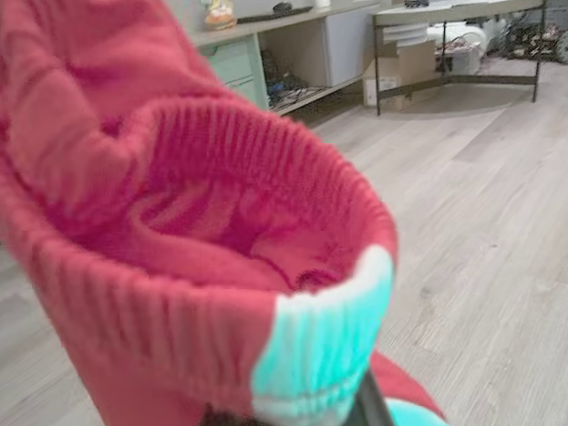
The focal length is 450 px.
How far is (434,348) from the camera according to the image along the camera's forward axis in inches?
32.05

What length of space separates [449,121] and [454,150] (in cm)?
35.4

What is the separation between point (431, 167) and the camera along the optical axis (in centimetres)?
153.6

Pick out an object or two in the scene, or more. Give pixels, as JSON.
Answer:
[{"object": "low table", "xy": [459, 4]}]

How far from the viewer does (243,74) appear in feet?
5.752

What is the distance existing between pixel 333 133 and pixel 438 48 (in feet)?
2.983

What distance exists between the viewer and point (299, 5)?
2356mm

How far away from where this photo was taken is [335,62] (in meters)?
2.111

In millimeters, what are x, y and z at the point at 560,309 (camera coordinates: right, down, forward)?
(522, 183, 846)

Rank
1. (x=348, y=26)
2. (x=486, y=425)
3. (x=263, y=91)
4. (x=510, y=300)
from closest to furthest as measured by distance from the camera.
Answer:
(x=486, y=425)
(x=510, y=300)
(x=263, y=91)
(x=348, y=26)

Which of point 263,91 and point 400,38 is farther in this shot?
point 400,38

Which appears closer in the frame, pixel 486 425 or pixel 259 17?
pixel 486 425

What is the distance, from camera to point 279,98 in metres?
1.995

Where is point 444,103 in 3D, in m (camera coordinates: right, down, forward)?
(0.787, -0.535, 2.204)

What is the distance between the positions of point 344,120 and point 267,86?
42.5 cm

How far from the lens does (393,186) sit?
56.95 inches

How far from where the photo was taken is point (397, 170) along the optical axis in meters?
1.553

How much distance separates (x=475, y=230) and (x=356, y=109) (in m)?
1.325
